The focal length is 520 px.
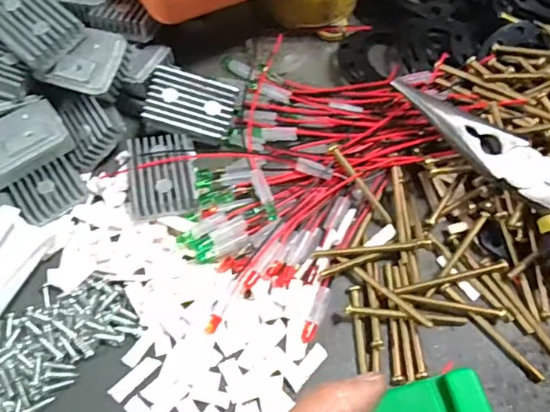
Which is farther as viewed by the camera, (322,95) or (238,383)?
(322,95)

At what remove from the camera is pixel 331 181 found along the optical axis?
0.263m

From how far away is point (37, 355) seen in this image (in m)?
0.233

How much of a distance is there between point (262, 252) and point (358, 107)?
3.86 inches

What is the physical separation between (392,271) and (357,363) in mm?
48

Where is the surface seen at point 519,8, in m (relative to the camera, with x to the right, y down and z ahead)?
(0.141, -0.114, 0.299)

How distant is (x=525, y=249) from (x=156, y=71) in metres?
0.208

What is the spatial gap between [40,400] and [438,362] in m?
0.177

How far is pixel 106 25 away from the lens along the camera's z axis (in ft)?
0.896

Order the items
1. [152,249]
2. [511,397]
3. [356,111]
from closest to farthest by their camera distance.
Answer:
[511,397] < [152,249] < [356,111]

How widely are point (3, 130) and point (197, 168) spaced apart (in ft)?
0.326

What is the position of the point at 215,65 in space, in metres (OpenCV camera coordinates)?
(-0.036, -0.086, 0.316)

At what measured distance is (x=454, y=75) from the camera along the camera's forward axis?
0.918 feet

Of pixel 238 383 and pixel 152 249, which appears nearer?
pixel 238 383

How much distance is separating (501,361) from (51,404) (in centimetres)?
20.1

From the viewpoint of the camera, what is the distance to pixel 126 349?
237 millimetres

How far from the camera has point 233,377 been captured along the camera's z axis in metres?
0.230

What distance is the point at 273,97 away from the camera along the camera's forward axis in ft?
0.949

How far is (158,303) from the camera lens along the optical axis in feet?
0.794

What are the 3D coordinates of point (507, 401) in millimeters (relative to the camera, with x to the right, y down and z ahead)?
(101, 85, 225)

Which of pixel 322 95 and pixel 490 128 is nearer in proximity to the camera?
pixel 490 128

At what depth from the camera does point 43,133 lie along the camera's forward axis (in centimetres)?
25.8

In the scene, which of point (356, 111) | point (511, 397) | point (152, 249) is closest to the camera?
point (511, 397)
